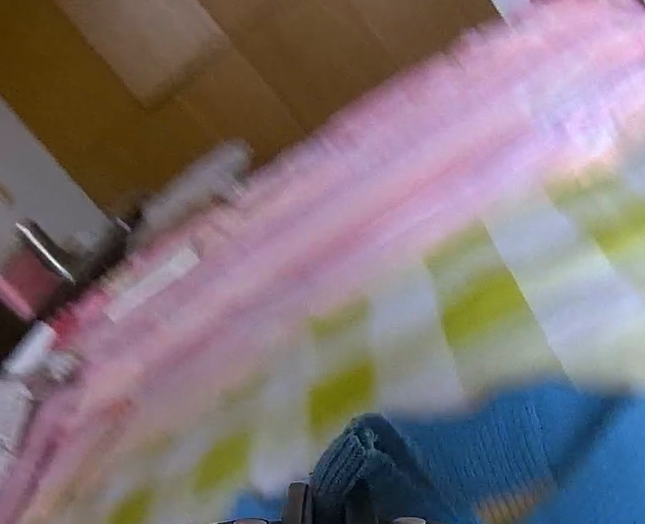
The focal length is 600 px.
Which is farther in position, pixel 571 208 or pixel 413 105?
pixel 413 105

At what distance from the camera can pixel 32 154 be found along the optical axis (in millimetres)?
2151

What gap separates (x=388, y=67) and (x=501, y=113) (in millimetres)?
1527

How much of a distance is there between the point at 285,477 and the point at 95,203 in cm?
221.9

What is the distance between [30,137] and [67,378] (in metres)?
1.652

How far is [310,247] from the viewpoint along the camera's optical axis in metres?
0.702

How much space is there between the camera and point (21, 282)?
58.27 inches

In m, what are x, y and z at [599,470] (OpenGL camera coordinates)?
(0.108, -0.078, -0.209)

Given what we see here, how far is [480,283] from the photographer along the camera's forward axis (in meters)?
0.395

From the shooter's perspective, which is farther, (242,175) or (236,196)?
(242,175)

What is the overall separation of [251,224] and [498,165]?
514 millimetres

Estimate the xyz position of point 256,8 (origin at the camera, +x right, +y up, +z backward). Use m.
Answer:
(-0.230, 0.903, -2.014)

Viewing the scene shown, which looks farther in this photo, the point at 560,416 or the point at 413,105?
the point at 413,105

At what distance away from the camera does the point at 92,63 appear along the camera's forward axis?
6.876ft

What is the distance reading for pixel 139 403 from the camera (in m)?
0.695

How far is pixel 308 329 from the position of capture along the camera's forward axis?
20.24 inches

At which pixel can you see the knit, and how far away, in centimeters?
[532, 463], 24.2 centimeters

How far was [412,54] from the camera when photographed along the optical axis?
2.072m
